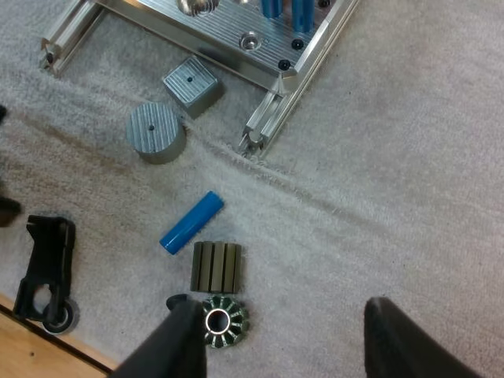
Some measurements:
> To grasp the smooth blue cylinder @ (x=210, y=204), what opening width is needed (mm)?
18
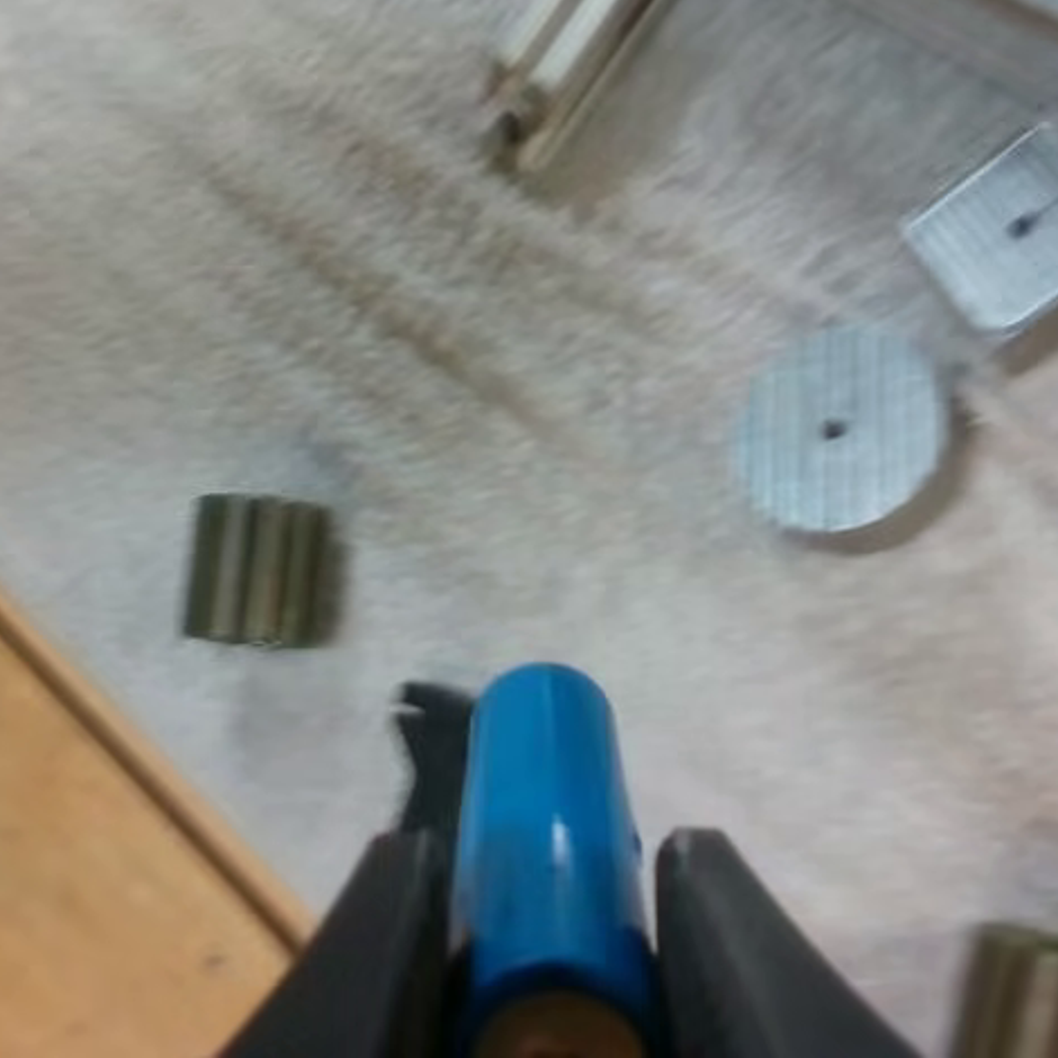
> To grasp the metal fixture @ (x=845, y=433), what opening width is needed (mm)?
48
